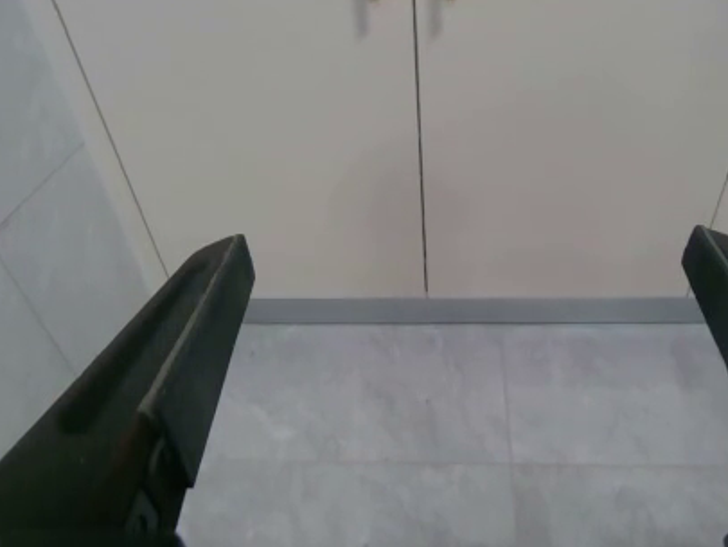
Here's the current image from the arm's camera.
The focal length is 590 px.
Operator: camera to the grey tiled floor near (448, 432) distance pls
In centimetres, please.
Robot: 88.6 centimeters
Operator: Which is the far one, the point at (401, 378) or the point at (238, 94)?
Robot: the point at (401, 378)
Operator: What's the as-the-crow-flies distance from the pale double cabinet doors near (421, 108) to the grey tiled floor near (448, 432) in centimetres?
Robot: 48.0 centimeters
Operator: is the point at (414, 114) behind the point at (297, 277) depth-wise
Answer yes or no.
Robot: no
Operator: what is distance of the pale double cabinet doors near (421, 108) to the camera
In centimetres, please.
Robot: 74.4 centimeters
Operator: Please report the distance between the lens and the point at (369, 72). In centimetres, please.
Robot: 71.9 centimeters
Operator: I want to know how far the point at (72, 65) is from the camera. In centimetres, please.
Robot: 74.7 centimeters
